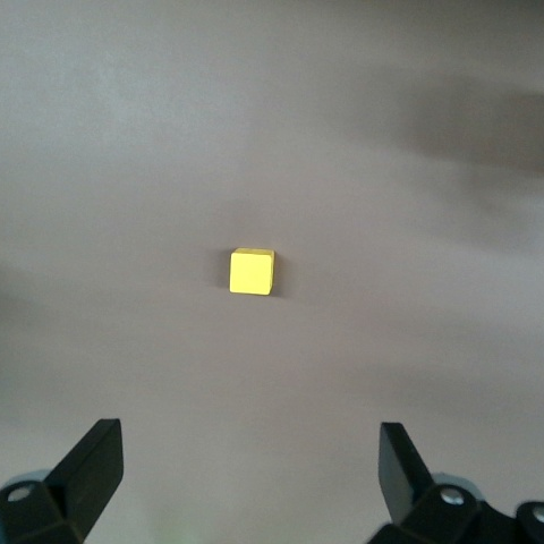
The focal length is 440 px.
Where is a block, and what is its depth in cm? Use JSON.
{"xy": [253, 273], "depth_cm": 53.7}
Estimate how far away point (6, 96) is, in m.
0.56
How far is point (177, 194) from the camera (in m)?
0.57
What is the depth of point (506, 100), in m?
0.53
